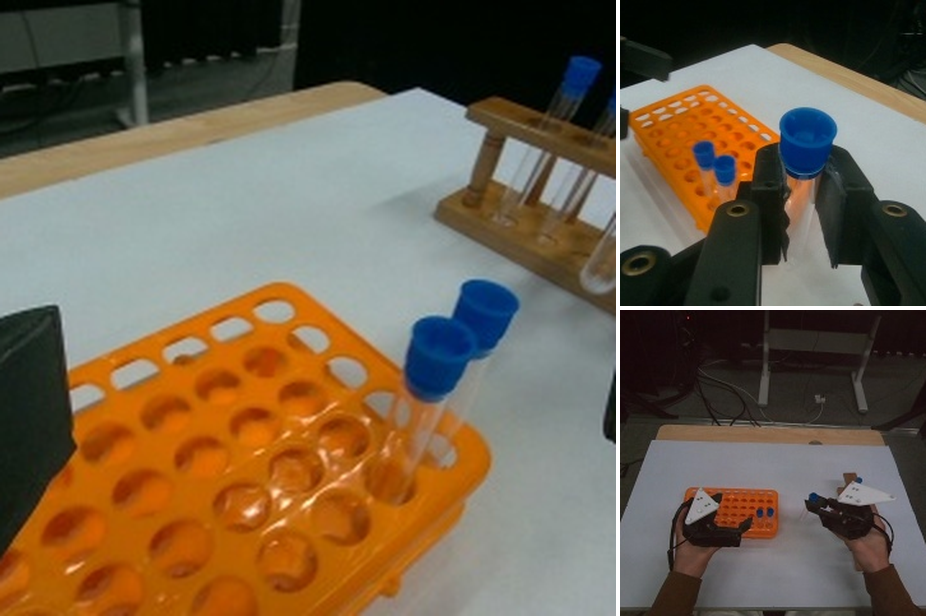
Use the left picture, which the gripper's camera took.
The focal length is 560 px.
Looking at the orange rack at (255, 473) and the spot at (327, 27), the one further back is the spot at (327, 27).
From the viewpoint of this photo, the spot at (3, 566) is 6.1 in away.
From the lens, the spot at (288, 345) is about 9.1 in away.
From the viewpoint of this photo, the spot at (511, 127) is 13.7 in away.
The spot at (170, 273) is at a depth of 13.1 in.
